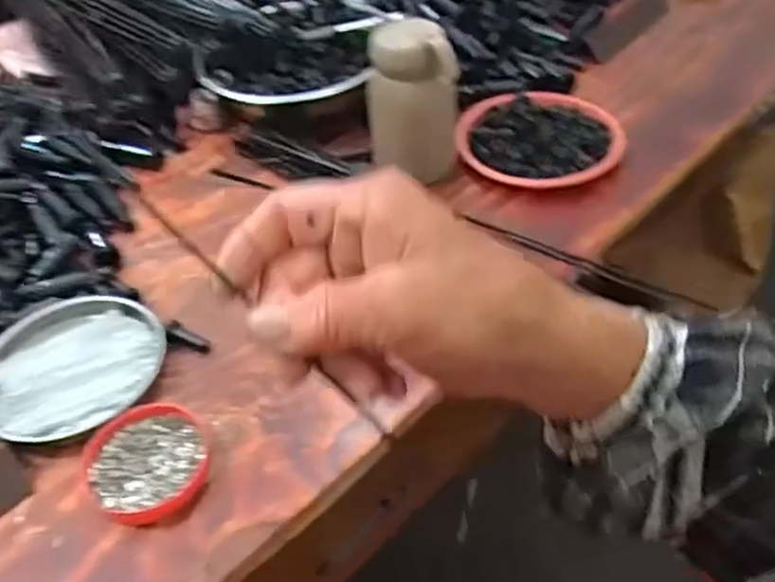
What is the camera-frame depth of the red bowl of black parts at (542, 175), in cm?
70.7
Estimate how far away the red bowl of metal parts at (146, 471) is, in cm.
46.5
